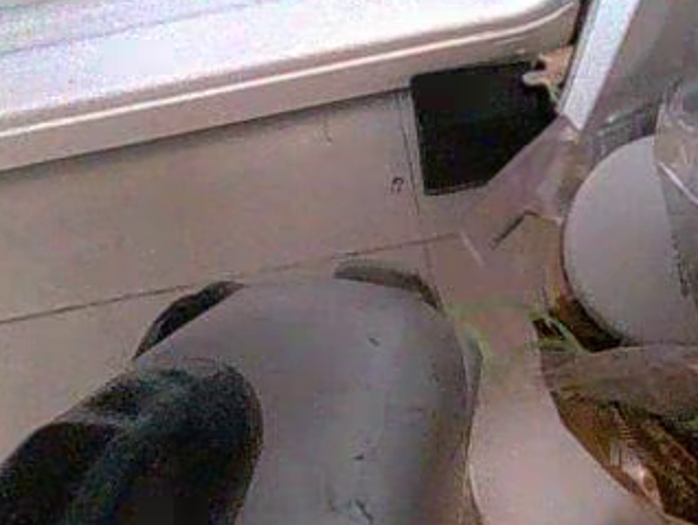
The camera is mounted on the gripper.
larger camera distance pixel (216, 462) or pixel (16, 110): Pixel (16, 110)
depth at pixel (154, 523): 3 inches
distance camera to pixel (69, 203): 21 inches
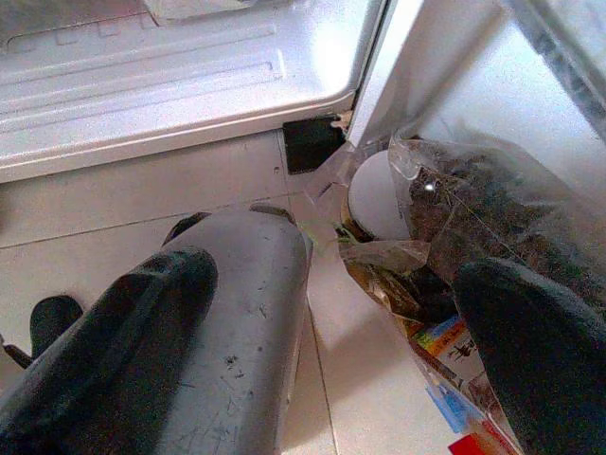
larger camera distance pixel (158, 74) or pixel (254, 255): Pixel (158, 74)
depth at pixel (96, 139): 18 inches
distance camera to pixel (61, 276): 21 inches
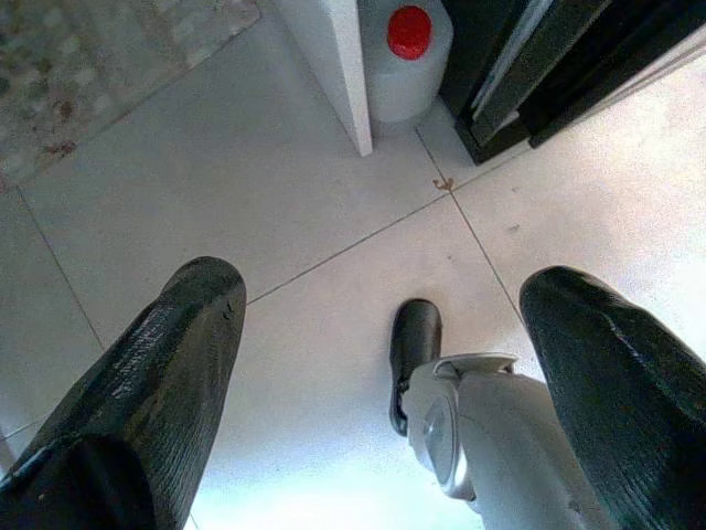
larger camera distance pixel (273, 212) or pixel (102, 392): Pixel (273, 212)
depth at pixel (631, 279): 25 inches
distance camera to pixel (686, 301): 25 inches
